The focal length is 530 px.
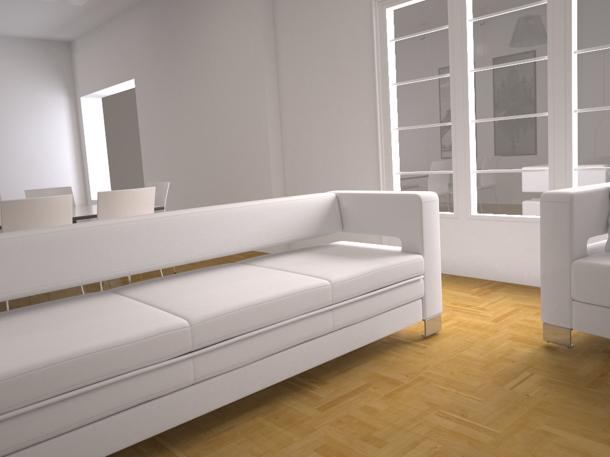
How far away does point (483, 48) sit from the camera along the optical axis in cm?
417

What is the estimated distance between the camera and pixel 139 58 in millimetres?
7954

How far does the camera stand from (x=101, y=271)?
2368mm

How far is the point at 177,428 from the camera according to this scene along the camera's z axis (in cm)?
221

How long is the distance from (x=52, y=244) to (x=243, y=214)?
1.00m

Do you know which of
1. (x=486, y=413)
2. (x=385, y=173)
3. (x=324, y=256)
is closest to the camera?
(x=486, y=413)

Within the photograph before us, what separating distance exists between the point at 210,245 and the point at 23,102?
27.5 feet

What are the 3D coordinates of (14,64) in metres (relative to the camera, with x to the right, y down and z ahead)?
(-5.13, -2.70, 9.32)

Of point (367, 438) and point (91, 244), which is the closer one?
point (367, 438)

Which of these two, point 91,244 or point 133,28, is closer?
point 91,244

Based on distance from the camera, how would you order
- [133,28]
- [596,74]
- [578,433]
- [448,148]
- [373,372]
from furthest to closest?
[133,28]
[448,148]
[596,74]
[373,372]
[578,433]

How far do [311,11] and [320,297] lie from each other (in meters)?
3.91

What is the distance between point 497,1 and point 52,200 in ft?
11.9

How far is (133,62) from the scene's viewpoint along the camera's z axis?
8129 millimetres

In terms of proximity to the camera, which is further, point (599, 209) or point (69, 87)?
point (69, 87)

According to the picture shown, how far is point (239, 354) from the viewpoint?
2140mm

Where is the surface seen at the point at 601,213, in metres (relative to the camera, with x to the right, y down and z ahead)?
(1.57, -0.02, 2.79)

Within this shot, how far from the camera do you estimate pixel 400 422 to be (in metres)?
2.15

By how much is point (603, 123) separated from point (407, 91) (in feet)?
5.47

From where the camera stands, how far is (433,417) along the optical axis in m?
2.17

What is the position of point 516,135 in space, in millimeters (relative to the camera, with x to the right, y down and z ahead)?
(1625, -628, 4064)

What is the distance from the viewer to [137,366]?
184cm

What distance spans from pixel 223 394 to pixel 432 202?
1.60 meters
